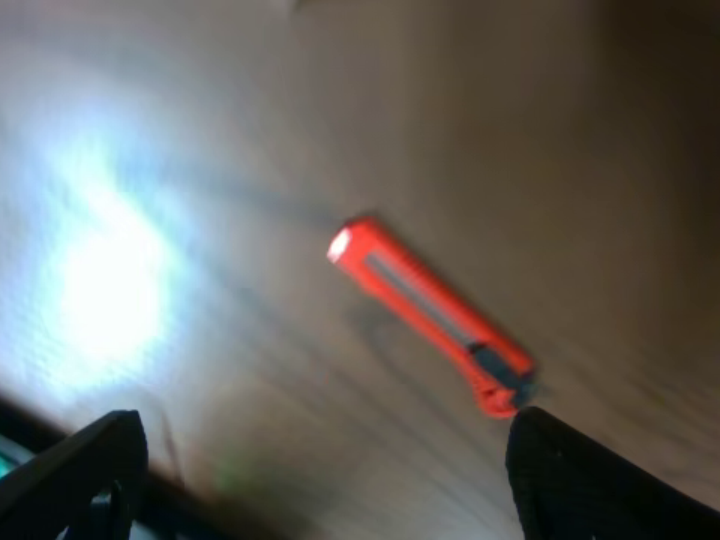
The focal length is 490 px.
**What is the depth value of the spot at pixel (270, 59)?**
about 20.7 centimetres

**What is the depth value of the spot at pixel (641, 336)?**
about 27.7 centimetres

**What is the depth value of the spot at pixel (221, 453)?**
about 28.1 centimetres

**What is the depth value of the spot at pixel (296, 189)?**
about 22.9 centimetres

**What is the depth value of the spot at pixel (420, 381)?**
about 27.5 centimetres

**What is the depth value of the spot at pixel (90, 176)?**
about 21.7 centimetres

